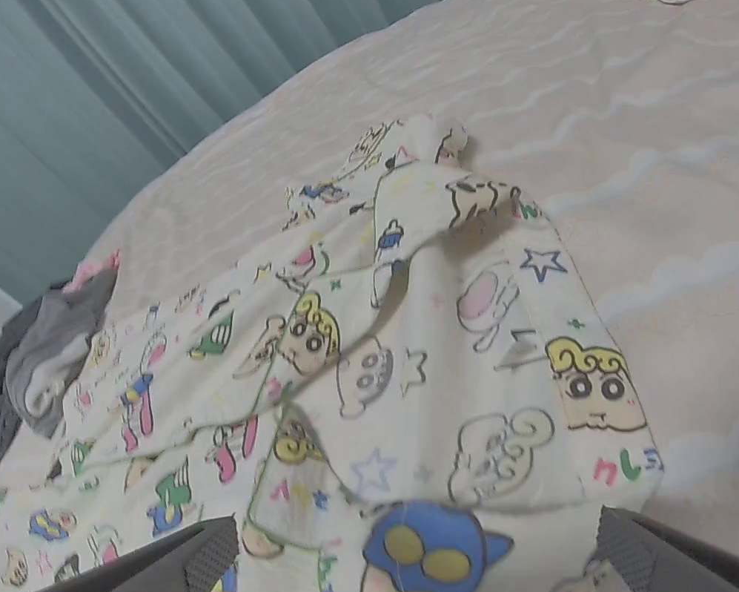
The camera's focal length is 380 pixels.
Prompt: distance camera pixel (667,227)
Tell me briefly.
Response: Pixel (667,227) is at a depth of 6.2 in.

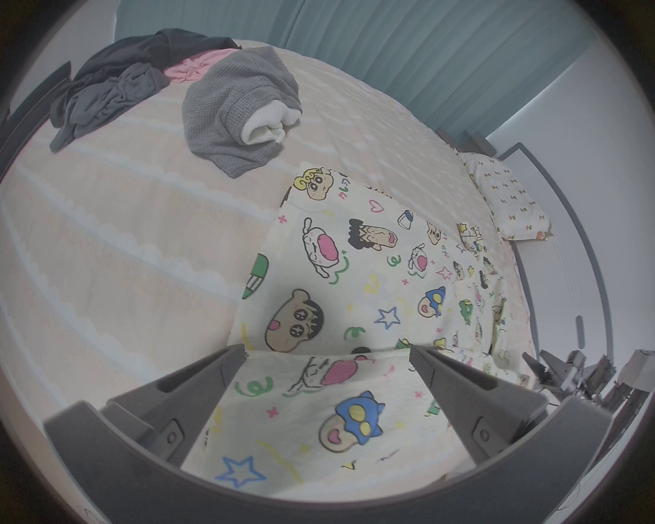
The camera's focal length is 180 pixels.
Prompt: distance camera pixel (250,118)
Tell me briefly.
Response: Pixel (250,118) is at a depth of 5.3 in.

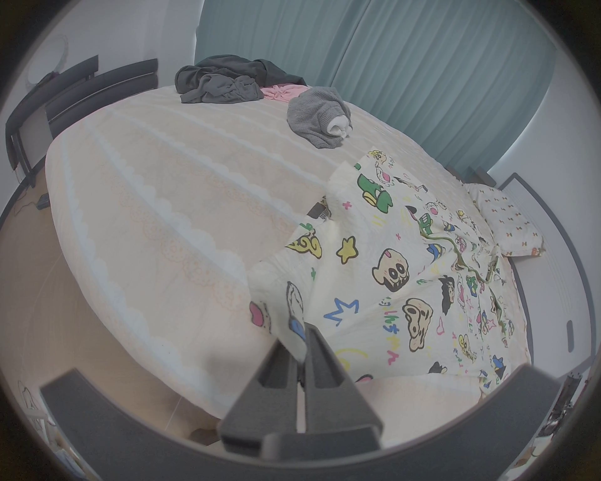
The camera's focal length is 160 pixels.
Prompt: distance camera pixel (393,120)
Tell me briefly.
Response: Pixel (393,120) is at a depth of 42.7 in.

